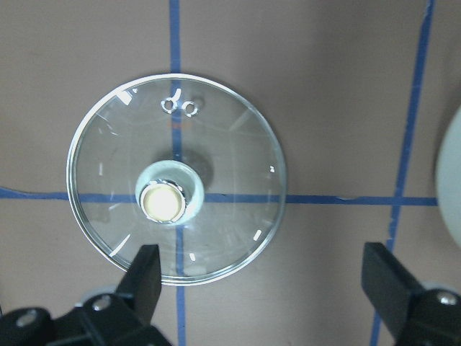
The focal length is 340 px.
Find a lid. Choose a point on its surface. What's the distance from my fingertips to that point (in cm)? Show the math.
Where the fingertips would meet: at (260, 253), depth ≈ 15.9 cm
Lid: at (176, 165), depth ≈ 33.3 cm
Ahead = object depth - fingertip depth = 33.3 - 15.9 = 17.4 cm
Right of the fingertips ≈ -7.0 cm
Down from the fingertips ≈ -4.5 cm
Straight-line distance = √(ahead² + right² + down²) = √(17.4² + (-7.0)² + (-4.5)²) = 19.3 cm
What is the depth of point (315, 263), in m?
0.39
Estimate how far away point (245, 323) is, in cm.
41.2
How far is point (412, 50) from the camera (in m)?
0.32
